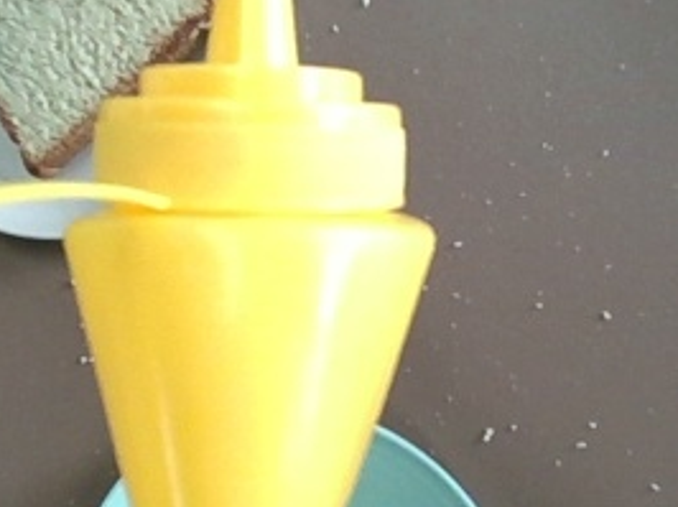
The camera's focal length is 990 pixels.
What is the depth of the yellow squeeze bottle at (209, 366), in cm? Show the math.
True size: about 3.5 cm
Edge pixels: (88, 334), (378, 412)
Size in the image = sqrt((378 - 88)^2 + (412 - 334)^2) = 300 px
Depth = focal length * true size / size in the image = 990 * 3.5 / 300 = 11.6 cm
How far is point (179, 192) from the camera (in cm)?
10.8
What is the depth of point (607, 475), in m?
0.413
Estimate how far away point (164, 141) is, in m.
0.109
